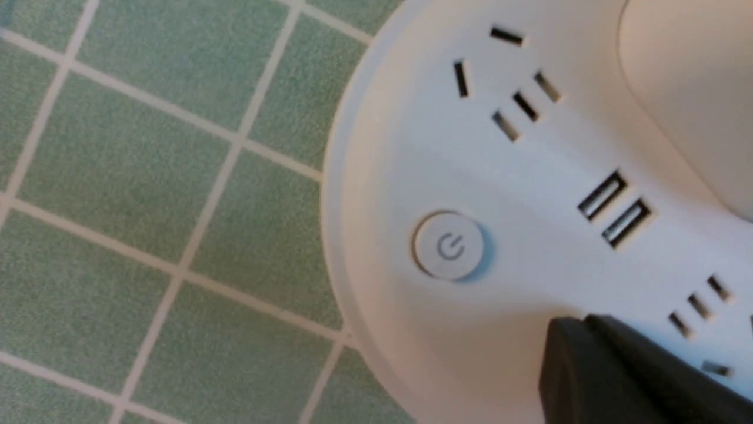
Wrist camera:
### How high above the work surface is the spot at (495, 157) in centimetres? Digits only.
3

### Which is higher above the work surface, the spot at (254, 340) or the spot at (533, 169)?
spot at (533, 169)

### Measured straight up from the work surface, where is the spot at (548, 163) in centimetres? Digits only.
3

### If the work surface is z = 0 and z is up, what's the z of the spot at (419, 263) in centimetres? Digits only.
3

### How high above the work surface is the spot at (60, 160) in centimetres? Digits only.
0

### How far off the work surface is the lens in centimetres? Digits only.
14

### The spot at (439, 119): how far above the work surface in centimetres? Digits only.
3

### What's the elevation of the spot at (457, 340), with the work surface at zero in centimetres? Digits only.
3

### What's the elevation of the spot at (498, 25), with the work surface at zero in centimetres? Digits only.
3

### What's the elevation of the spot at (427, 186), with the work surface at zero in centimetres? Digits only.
3

